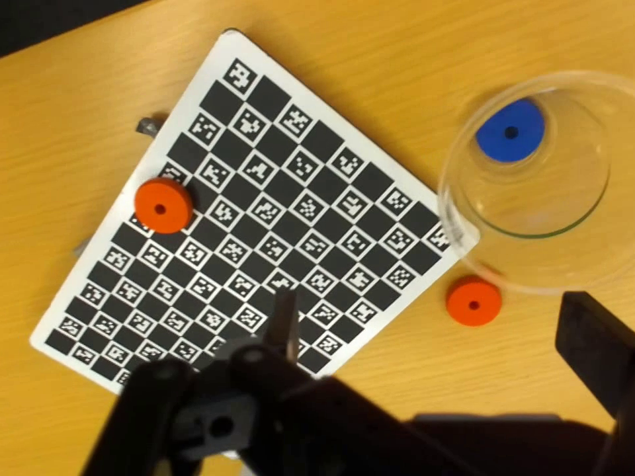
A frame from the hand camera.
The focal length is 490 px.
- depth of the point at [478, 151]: 29.5 centimetres.
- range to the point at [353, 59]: 28.8 centimetres.
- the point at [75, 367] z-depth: 40.3 centimetres.
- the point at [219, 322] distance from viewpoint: 36.6 centimetres.
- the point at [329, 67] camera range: 29.2 centimetres.
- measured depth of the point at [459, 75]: 28.1 centimetres.
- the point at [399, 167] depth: 29.6 centimetres.
